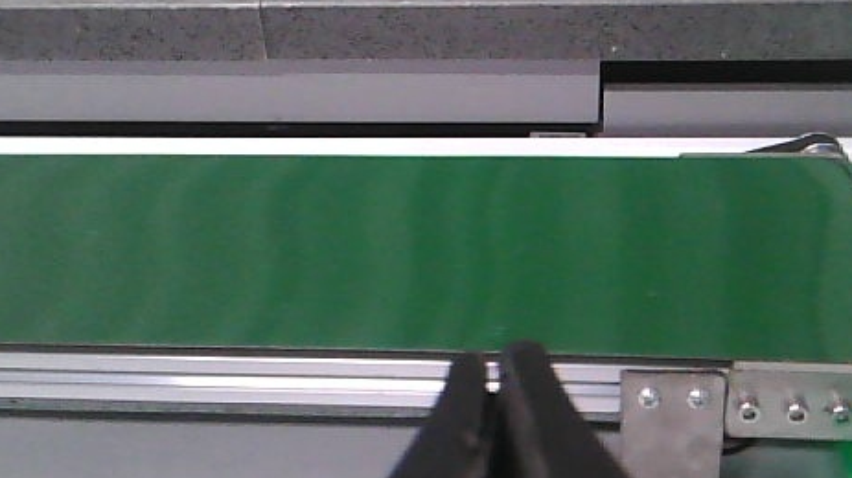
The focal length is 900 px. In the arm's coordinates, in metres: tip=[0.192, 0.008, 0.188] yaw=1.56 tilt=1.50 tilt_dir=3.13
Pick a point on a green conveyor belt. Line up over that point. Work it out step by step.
Green conveyor belt: at (368, 249)
Where the gripper would land: below the image
Gap right in the image ≈ -0.053 m
Gap up in the image ≈ 0.223 m
Image right, in the arm's axes = (cos(yaw), sin(yaw)) = (cos(1.56), sin(1.56)) = (0.011, 1.000)
Image up, in the arm's axes = (-sin(yaw), cos(yaw)) = (-1.000, 0.011)
Move = gap right · image right + gap up · image up = -0.053 · (0.011, 1.000) + 0.223 · (-1.000, 0.011) = (-0.224, -0.051) m
Goal = tip + move = (0.192, 0.008) + (-0.224, -0.051) = (-0.032, -0.043) m
Length of the move = √((-0.224)² + (-0.051)²) = 0.230 m
Lined up to begin with (within 0.02 m)? 0.230 ≥ 0.02, so no
